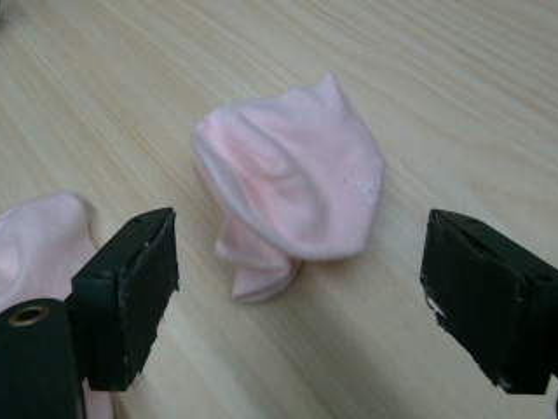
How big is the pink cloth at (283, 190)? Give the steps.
True size ≈ 6.5 cm
Edges: (224, 209), (382, 159)
Size in the image = √((382 − 224)² + (209 − 159)²) = 166 px
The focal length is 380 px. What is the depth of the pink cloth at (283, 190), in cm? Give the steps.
Distance = focal length × true size / size in the image = 380 × 6.5 / 166 = 14.9 cm
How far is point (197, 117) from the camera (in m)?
0.187
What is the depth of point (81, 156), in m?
0.185
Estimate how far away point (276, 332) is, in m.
0.146
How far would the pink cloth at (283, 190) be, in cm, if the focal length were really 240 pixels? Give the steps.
Distance = focal length × true size / size in the image = 240 × 6.5 / 166 = 9.4 cm
